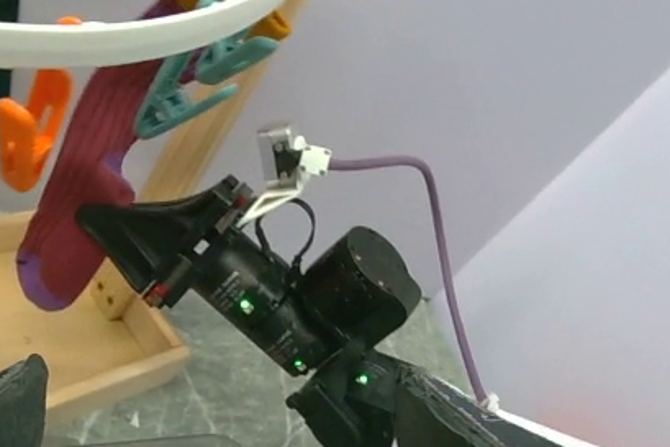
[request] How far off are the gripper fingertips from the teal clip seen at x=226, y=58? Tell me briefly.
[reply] Straight-line range from the fingertips to the teal clip seen at x=226, y=58: 0.263 metres.
